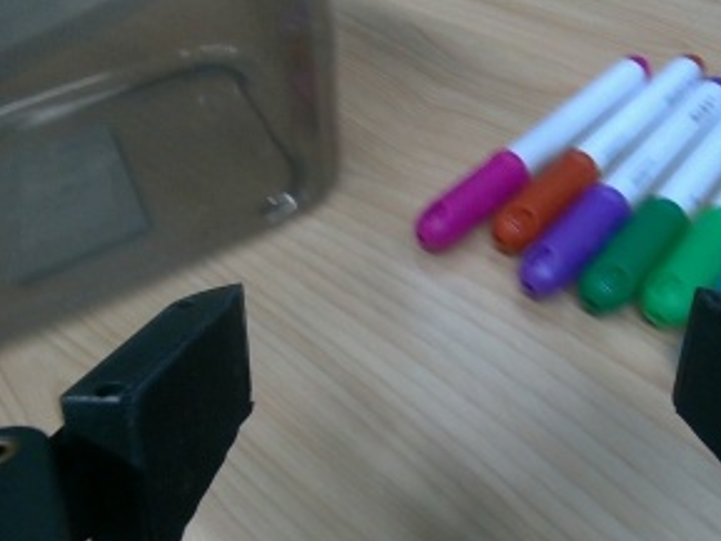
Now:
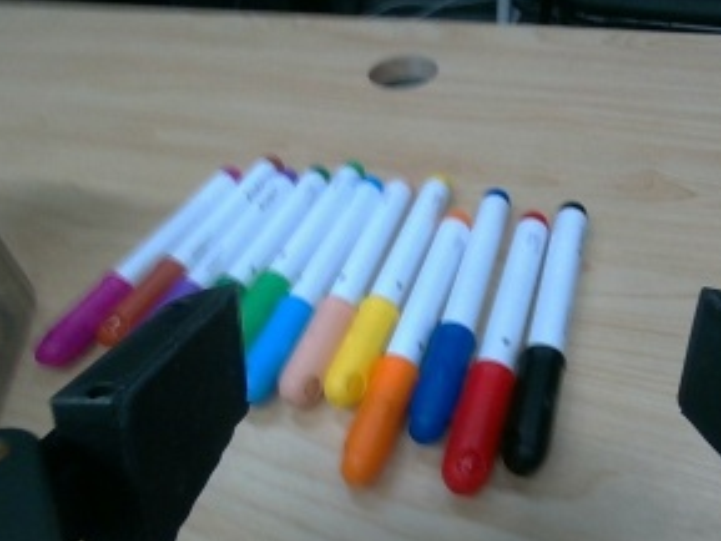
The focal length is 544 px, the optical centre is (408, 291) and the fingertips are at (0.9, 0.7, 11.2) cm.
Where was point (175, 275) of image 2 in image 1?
[587, 178]
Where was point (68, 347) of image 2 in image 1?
[453, 229]
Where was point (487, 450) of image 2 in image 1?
out of view
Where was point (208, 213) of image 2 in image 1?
[619, 108]
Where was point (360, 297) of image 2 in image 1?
out of view
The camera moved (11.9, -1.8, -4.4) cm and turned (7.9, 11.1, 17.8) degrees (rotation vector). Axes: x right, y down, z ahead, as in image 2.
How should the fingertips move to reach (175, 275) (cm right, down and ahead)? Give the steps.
Match in image 1: (587, 178)
Lens distortion: small
With the camera's turn undone = (587, 178) rotated by (-7.9, -11.1, -17.8) degrees = (446, 226)
Shift in x = 446 − 175 = 271 px
Pixels from centre = 446 − 408 = 38 px
Depth = (focal length × move right − pixels from centre × move ahead) / shift = (544 × 11.9 − 38 × (-4.4)) / 271 = (6473.6 − (-167.2)) / 271 = 6640.8 / 271 = 24.5 cm
Right of the camera = (x − centre x) × depth / focal length = (175 − 408) × 24.5 / 544 = -10.5 cm
Down from the camera = (y − centre y) × depth / focal length = (275 − 291) × 24.5 / 544 = -0.7 cm
From the fingertips = (right, down, depth) − fingertips = (-10.5, -0.7, 24.5) − (0.9, 0.7, 11.2) = (-11.4, -1.4, 13.3) cm
Would closing now pinch that exact spot? no
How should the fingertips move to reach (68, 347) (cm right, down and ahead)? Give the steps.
Match in image 1: (453, 229)
Lens distortion: small
With the camera's turn undone = (453, 229) rotated by (-7.9, -11.1, -17.8) degrees = (339, 309)
Shift in x = 339 − 68 = 271 px
Pixels from centre = 339 − 408 = -69 px
Depth = (focal length × move right − pixels from centre × move ahead) / shift = (544 × 11.9 − (-69) × (-4.4)) / 271 = (6473.6 − 303.6) / 271 = 6170 / 271 = 22.8 cm
Right of the camera ≈ -14.4 cm
Down from the camera ≈ 2.4 cm
From the fingertips = (right, down, depth) − fingertips = (-14.4, 2.4, 22.8) − (0.9, 0.7, 11.2) = (-15.3, 1.7, 11.6) cm
Would closing now pinch that exact spot? no
